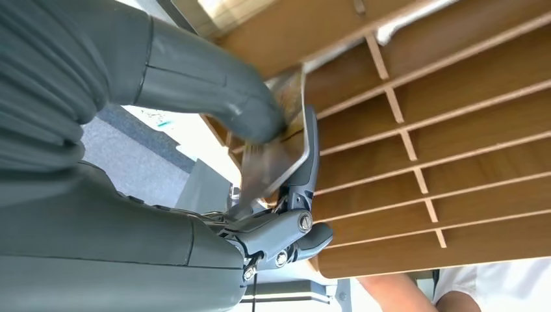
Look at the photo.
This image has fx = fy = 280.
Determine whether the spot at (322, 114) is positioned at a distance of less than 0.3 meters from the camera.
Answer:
Yes
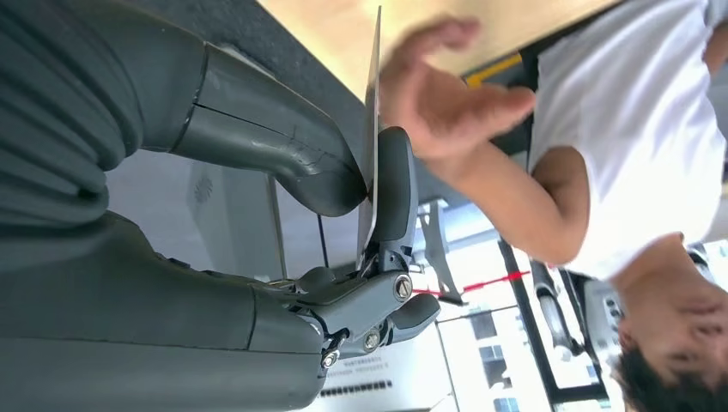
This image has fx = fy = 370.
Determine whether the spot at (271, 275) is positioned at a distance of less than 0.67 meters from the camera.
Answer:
No
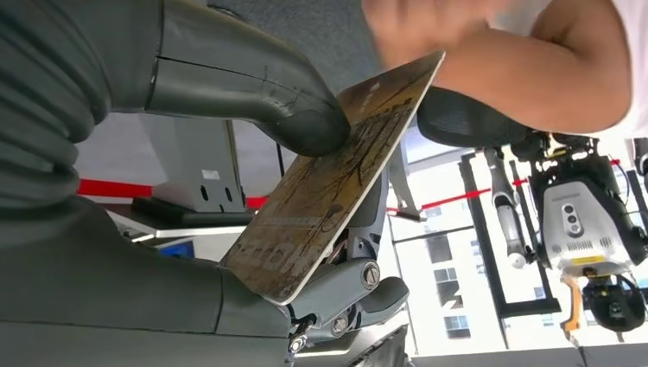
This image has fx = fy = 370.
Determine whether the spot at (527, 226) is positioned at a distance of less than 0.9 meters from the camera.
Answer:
No
